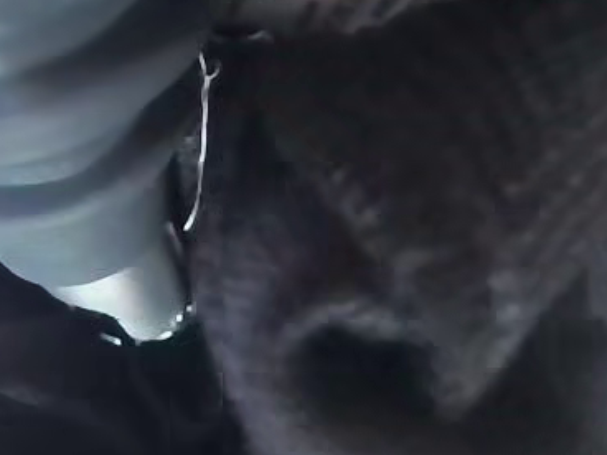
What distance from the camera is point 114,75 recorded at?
66 mm

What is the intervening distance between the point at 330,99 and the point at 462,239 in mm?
32

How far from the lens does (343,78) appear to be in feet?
0.275

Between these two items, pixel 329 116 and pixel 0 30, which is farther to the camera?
pixel 329 116

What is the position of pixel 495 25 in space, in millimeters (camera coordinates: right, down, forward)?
(26, -28, 78)

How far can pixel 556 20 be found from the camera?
0.076 meters

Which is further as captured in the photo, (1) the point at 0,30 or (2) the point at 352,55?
(2) the point at 352,55

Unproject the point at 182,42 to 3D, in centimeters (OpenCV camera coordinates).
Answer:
(-1.7, -2.6, 7.3)

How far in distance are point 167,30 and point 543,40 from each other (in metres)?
0.051

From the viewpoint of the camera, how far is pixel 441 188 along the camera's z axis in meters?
0.080

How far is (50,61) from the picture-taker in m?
0.061

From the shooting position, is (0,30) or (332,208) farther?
(332,208)

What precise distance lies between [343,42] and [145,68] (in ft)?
0.107

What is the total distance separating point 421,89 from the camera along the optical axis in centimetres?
8.0

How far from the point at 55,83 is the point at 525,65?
6.2cm

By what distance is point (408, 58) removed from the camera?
0.081 meters

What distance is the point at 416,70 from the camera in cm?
8.0

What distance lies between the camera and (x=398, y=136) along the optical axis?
80 millimetres

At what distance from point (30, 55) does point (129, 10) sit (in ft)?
0.045

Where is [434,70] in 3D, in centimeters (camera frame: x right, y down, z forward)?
(1.9, -2.2, 7.9)
